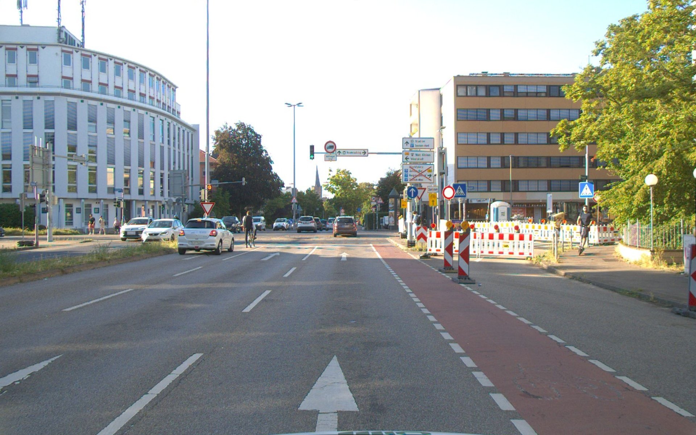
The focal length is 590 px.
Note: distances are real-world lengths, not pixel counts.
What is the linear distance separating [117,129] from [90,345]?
73.9 metres

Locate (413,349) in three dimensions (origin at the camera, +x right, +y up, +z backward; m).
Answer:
(0.72, -1.55, -7.04)

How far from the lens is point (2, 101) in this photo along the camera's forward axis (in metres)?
68.9

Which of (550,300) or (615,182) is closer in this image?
(550,300)

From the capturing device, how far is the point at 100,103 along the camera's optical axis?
72.9 metres

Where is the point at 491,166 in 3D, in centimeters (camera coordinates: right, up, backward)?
(1712, 556, -7287)

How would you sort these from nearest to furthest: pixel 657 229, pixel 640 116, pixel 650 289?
pixel 650 289 < pixel 657 229 < pixel 640 116

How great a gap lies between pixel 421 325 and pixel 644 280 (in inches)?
336

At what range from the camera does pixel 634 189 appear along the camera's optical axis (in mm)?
20279

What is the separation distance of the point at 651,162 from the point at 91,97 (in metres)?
69.1

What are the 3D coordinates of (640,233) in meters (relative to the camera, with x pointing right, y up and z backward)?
(9.55, -0.61, -19.46)

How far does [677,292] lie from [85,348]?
1133 cm

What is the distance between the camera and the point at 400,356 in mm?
6742

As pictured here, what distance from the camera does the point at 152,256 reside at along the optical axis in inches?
894

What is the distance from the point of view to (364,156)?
116ft

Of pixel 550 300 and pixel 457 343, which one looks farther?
pixel 550 300

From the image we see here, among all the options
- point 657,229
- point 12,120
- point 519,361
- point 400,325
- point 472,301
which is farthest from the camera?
point 12,120

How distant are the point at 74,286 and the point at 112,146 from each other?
66.6m

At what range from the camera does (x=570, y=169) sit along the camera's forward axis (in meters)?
73.3

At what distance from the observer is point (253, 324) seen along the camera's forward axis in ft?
28.2

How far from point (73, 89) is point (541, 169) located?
58827 mm

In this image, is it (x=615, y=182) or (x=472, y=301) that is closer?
(x=472, y=301)

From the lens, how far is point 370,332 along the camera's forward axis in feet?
26.6
